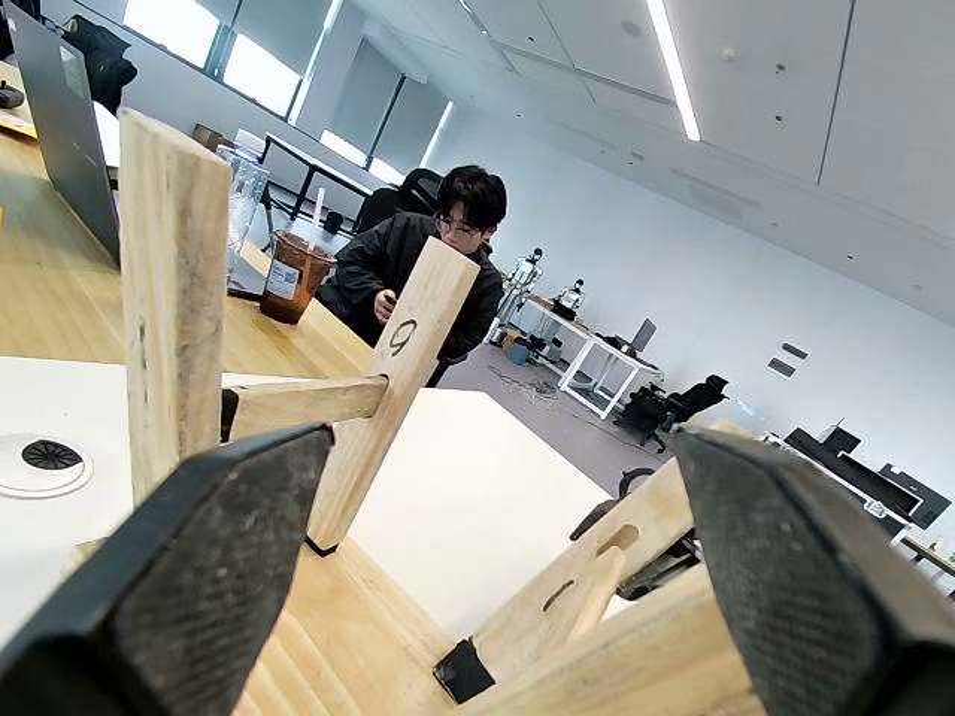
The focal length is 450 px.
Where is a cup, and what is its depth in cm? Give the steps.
Location: (300, 267)
Opposite edges: (264, 314), (307, 242)
Size in the image = √((307 − 264)² + (314 − 242)²) = 84 px
True size ≈ 12.7 cm
Depth = focal length × true size ÷ size in the image = 450 × 12.7 ÷ 84 = 68.0 cm
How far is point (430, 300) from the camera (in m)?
0.26
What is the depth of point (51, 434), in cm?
29.7
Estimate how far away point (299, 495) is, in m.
0.08
